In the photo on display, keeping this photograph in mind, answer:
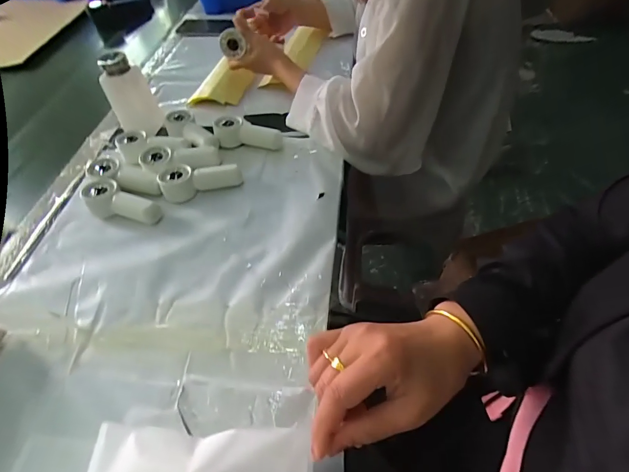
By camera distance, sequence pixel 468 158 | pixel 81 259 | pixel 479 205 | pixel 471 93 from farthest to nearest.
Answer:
pixel 479 205
pixel 468 158
pixel 471 93
pixel 81 259

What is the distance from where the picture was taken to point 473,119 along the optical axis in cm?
61.4

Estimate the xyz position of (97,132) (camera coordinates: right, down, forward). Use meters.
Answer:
(-0.385, -0.184, 0.654)

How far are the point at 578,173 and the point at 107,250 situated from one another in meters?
1.690

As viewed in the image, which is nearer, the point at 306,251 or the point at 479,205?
the point at 306,251

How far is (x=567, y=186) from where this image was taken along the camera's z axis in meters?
1.478

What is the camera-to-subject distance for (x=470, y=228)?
129.3cm

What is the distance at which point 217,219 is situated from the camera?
487mm

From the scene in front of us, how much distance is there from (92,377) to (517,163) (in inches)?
65.67

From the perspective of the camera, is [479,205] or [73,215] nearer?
[73,215]

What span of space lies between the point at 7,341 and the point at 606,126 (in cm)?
210.9

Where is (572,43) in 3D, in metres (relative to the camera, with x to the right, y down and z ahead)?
(1.393, -1.037, 1.990)

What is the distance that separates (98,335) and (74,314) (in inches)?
1.81

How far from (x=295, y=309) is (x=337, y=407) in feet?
0.497

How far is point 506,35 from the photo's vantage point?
543mm

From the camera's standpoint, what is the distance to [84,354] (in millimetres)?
380

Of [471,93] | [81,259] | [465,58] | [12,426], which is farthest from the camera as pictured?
[471,93]

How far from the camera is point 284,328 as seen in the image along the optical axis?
382 mm

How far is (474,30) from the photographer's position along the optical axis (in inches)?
19.14

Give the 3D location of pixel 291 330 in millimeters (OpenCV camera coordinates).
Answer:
(-23, 97, 378)

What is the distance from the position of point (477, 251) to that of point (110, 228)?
26.51 inches

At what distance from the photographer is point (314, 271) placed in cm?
42.0

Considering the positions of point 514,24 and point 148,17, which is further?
point 148,17
